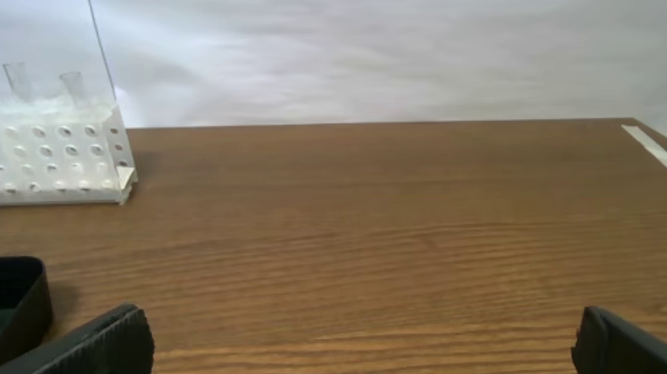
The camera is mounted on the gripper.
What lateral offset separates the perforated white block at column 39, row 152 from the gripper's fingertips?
Estimate: 31.8 cm left.
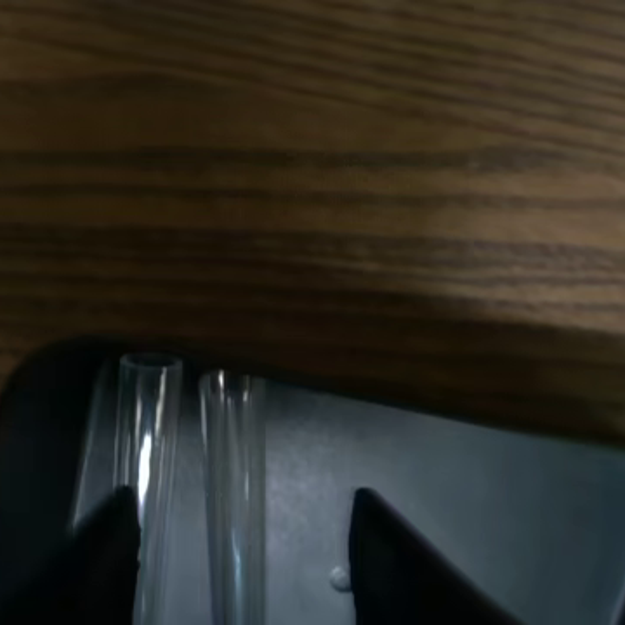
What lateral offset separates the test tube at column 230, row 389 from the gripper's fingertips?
Estimate: 0.5 cm left.
